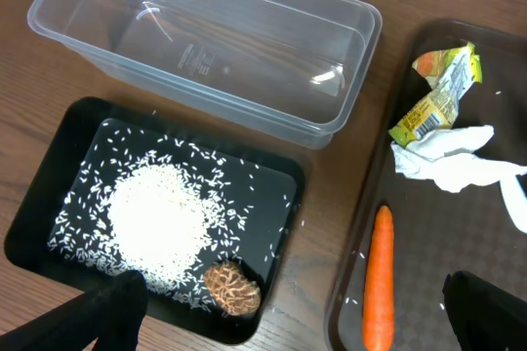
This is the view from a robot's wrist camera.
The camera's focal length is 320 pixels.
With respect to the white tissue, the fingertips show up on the left side of the frame.
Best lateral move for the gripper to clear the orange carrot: left.
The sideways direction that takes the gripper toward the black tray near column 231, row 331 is left.
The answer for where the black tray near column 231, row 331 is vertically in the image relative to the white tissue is down.
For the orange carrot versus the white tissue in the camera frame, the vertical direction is down.
